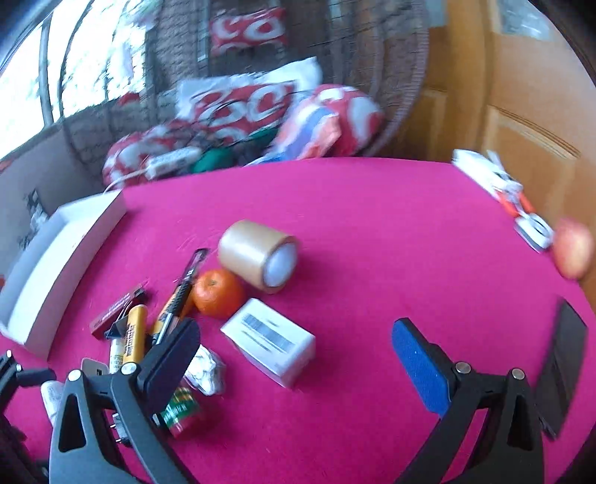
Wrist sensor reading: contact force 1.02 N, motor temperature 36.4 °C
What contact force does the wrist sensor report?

1.02 N

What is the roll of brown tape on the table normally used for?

It is used for sealing boxes and packages.

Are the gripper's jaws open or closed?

They are open.

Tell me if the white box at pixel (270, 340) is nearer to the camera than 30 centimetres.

Yes.

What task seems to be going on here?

The gripper seems to be about to pick up or sort some of the small items on the pink table.

